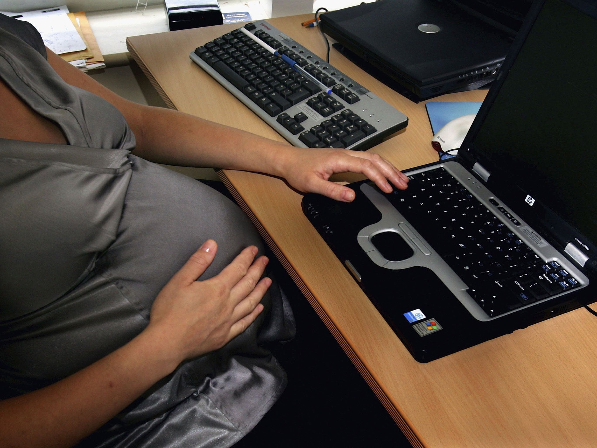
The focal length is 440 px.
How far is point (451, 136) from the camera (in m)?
0.772
